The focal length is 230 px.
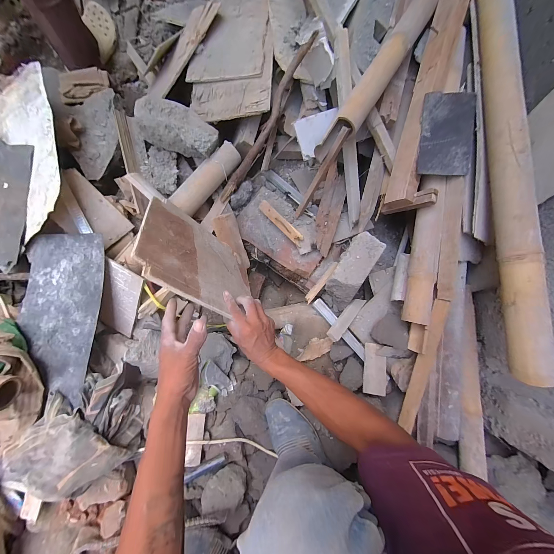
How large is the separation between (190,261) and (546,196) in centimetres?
75.5

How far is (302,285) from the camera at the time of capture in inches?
26.99

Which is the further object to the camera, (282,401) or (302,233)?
(302,233)

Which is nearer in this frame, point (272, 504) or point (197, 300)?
point (272, 504)

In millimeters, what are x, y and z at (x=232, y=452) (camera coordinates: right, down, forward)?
(-109, 427, 565)

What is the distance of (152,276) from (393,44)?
77.9 cm

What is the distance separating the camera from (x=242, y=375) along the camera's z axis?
2.087 ft

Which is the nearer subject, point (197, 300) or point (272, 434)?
point (197, 300)

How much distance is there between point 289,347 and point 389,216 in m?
0.570

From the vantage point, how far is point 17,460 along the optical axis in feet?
1.426

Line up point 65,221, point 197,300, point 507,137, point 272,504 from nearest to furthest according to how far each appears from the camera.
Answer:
point 272,504, point 197,300, point 507,137, point 65,221

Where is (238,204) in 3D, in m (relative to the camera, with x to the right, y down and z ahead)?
(-0.118, -0.223, 0.716)

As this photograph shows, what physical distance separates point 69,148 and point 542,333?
1.157m

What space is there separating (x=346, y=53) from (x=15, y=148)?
866 mm

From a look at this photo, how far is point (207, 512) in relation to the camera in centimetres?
52.2

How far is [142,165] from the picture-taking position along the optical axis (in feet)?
2.260

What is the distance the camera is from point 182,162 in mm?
726

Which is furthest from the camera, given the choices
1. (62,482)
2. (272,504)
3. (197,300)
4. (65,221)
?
(65,221)

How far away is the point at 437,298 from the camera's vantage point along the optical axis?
56.0cm

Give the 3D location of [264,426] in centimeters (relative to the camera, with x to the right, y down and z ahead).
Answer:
(-3.0, 37.3, 58.0)

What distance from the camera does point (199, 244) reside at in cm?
50.5

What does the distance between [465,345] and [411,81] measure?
747 millimetres

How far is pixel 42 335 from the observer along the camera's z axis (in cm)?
54.5
